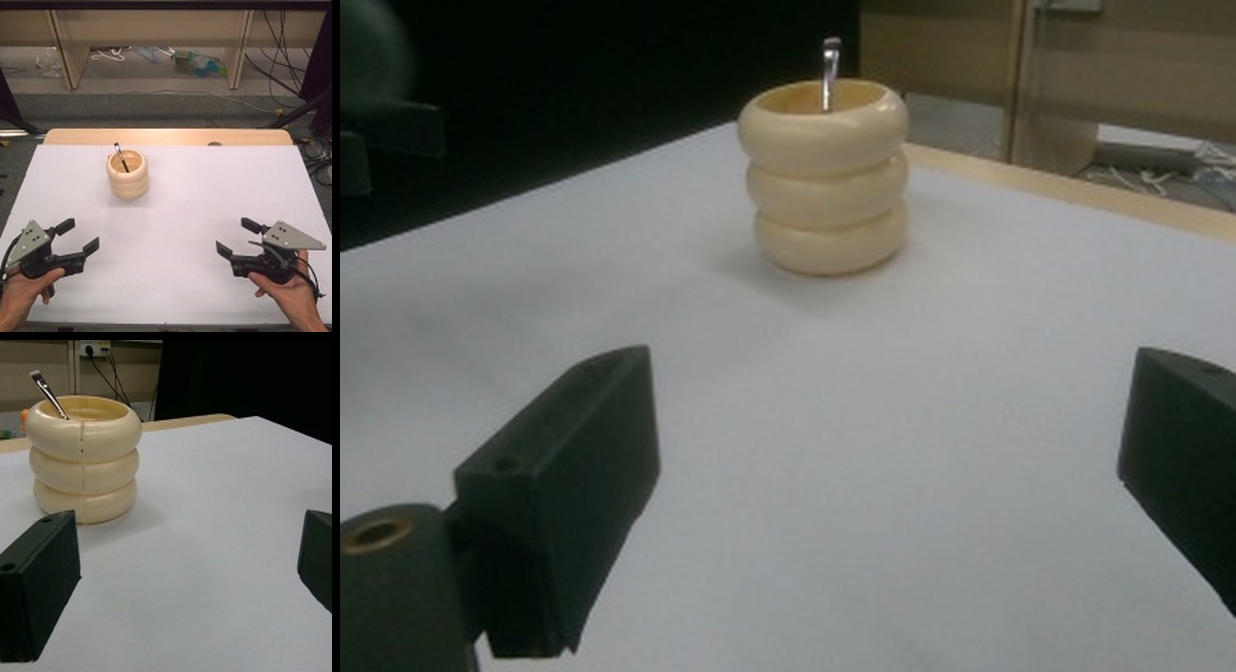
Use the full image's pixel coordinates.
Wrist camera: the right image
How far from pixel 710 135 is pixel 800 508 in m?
0.50

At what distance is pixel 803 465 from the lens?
0.26 metres

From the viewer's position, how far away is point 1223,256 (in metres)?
0.36

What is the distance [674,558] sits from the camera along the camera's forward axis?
0.759ft

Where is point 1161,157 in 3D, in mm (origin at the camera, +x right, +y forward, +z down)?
(1389, 2153, -661)

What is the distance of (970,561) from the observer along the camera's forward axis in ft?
0.70

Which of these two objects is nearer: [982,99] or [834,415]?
[834,415]

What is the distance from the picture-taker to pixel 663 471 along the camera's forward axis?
26.8cm

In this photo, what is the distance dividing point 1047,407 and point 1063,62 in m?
1.69

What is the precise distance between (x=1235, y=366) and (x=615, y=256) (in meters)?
0.38

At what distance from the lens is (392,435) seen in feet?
1.01

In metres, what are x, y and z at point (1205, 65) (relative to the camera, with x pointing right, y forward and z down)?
(1.008, 1.384, -0.651)

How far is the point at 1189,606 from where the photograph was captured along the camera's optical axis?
7.53 inches

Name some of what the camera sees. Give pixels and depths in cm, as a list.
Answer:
- cup [828, 175]: 34.5 cm

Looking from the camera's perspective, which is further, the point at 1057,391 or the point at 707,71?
the point at 707,71

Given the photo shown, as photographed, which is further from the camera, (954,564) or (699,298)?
(699,298)

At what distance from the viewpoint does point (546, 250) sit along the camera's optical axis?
459mm

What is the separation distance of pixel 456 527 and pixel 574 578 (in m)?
0.01
